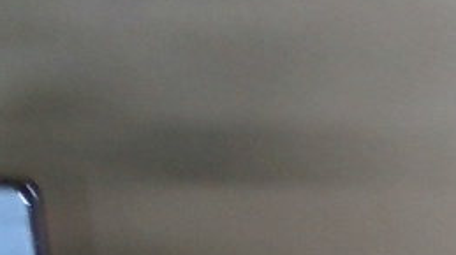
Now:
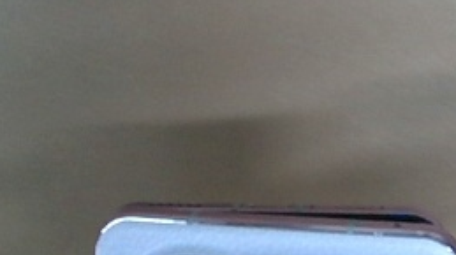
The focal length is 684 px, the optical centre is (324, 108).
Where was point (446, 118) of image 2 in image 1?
out of view
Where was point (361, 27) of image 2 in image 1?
out of view
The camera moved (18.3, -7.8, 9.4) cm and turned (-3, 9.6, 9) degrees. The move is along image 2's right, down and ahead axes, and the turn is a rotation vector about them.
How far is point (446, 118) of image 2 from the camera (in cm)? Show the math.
Same point in image 1: out of view, so can't triangulate
Estimated depth ≈ 22.1 cm
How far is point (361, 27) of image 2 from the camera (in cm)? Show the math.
Same point in image 1: out of view, so can't triangulate
Estimated depth ≈ 21.0 cm
